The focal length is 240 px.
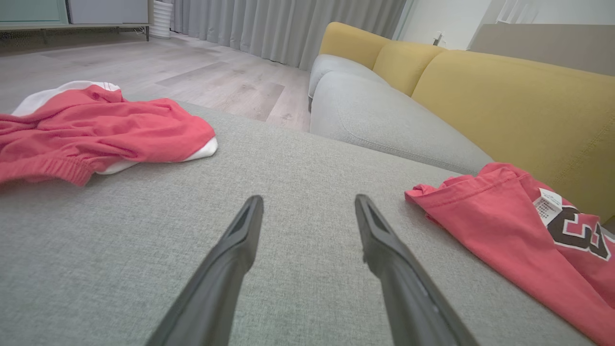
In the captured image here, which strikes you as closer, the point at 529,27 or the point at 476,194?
the point at 476,194

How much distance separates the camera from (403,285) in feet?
0.215

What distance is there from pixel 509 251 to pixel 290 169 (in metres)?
0.238

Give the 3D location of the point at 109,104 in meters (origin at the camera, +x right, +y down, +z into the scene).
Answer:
(-0.222, -0.089, 0.254)

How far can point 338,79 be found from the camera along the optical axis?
3.929 ft

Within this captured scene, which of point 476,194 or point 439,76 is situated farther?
point 439,76

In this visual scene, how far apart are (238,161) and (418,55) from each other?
181.0 centimetres

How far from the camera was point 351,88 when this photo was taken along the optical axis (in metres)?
1.006

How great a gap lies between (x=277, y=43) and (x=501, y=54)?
2.806 metres

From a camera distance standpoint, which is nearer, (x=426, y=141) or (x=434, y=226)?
(x=434, y=226)

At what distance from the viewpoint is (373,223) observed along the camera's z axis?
0.087m

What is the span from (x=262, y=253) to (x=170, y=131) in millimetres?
165

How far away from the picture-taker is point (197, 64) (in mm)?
2075

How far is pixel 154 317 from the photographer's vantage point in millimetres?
126

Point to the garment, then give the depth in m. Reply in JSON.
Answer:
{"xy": [499, 221], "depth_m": 0.231}

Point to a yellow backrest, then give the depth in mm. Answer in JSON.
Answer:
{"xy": [504, 96], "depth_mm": 837}

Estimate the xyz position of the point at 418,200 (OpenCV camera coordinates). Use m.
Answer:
(0.119, 0.018, 0.253)

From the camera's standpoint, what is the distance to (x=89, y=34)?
78.22 inches

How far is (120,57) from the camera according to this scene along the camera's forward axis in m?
1.688
